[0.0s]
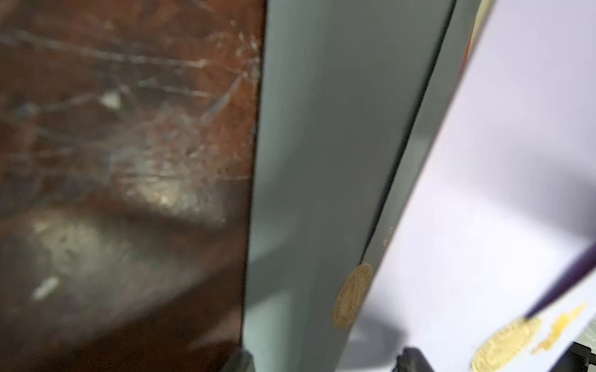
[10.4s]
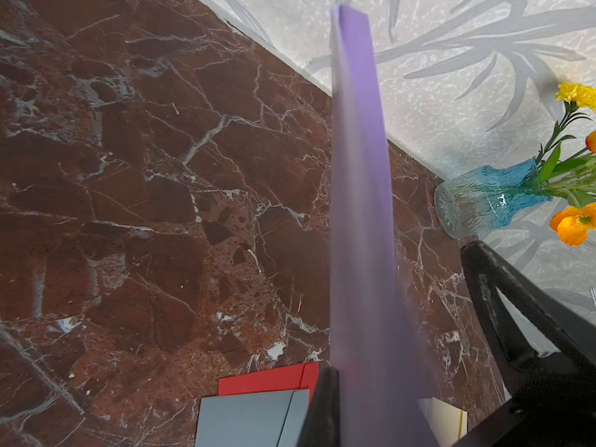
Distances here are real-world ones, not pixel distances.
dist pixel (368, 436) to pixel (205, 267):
263 millimeters
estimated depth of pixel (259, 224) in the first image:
86 millimeters
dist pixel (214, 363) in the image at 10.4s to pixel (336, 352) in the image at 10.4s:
233 millimeters
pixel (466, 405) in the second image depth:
501 millimeters
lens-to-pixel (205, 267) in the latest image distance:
309 millimeters
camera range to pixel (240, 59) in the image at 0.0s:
66 millimeters
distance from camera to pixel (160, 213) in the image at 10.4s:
299 millimeters
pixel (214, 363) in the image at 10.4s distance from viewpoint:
292 millimeters
